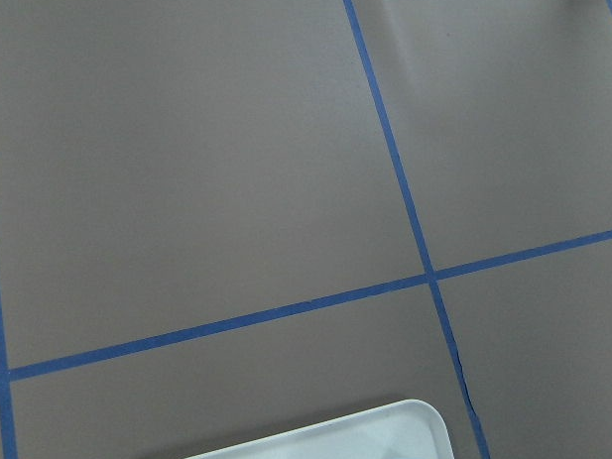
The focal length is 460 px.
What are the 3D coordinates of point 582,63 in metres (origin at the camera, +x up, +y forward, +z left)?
(0.218, 0.609, -0.365)

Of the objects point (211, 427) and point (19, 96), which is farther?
point (19, 96)

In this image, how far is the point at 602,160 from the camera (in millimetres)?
573

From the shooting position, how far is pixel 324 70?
0.52 m

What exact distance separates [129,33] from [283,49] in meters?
0.16

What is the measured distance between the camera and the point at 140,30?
0.48m

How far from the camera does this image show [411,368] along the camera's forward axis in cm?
45.2

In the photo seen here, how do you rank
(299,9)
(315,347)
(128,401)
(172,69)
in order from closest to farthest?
(128,401) → (315,347) → (172,69) → (299,9)

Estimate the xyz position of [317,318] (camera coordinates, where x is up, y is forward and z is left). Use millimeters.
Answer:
(-86, 445, -11)

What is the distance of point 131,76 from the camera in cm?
47.0

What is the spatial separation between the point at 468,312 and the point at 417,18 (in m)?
0.36

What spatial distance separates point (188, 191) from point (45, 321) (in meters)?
0.17

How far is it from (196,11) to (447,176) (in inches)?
13.03

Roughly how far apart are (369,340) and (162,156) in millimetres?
272

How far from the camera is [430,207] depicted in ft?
1.65

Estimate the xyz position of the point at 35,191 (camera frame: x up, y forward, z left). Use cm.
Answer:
(3.4, 42.0, 24.7)

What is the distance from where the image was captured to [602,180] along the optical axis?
56.4 centimetres

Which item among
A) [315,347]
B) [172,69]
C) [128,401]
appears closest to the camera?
[128,401]

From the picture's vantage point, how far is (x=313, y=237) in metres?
0.47

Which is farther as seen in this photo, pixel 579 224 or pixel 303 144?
pixel 579 224

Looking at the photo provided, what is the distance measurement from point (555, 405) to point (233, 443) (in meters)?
0.33

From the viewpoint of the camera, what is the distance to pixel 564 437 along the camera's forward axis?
466 mm

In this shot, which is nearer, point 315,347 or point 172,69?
point 315,347
